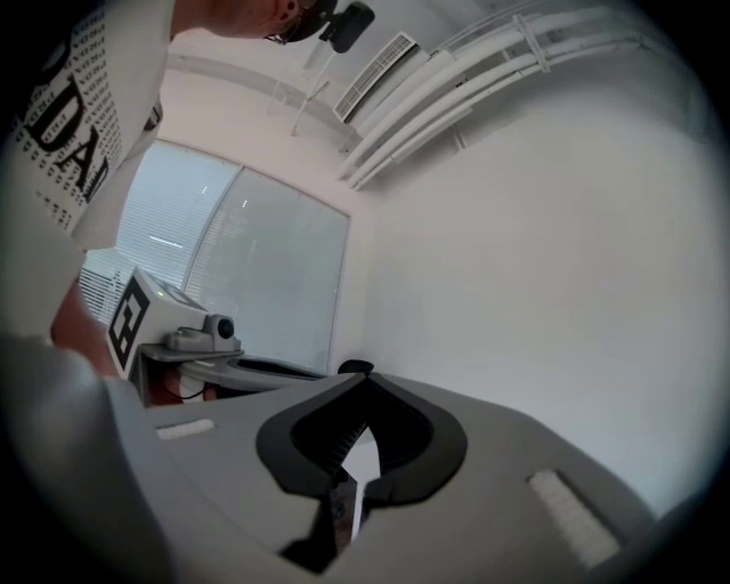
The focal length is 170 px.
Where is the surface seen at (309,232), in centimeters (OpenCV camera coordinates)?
(-47.1, -46.5, 134.9)

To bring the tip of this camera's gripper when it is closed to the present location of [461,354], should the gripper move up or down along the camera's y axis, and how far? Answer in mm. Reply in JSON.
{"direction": "down", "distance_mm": 290}

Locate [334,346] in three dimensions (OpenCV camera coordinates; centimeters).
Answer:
(-25.1, 45.8, 130.8)

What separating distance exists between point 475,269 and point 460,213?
0.406 m

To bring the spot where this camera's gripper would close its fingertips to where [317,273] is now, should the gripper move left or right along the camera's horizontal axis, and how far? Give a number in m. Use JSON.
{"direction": "left", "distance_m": 0.382}

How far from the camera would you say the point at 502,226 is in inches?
29.52

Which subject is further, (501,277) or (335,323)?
(335,323)

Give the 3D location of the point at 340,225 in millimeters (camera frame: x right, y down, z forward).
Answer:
(-243, -587, 1538)

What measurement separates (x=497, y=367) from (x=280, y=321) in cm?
129.9

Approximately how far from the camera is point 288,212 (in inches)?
49.45

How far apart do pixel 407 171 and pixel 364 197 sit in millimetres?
541

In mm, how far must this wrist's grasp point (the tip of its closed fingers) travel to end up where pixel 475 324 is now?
887

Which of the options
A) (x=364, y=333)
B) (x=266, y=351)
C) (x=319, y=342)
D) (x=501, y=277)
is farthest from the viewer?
(x=364, y=333)

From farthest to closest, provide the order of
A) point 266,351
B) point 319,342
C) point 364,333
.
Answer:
point 364,333 > point 319,342 > point 266,351

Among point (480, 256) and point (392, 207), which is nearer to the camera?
point (480, 256)

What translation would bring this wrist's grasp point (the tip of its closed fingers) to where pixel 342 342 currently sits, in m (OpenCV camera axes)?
(-0.187, 0.391, 1.251)

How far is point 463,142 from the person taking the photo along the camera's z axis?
3.370 feet

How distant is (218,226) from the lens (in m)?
0.931

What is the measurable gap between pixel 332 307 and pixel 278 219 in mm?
816

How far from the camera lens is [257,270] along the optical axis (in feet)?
3.499

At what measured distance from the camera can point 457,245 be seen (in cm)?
96.2

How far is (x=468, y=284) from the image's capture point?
861 millimetres

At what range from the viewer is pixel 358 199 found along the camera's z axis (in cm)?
173.2

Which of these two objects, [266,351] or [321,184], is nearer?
[266,351]

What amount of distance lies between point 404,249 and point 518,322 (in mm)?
939

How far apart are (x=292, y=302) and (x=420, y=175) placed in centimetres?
154.9

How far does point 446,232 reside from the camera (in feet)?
3.432
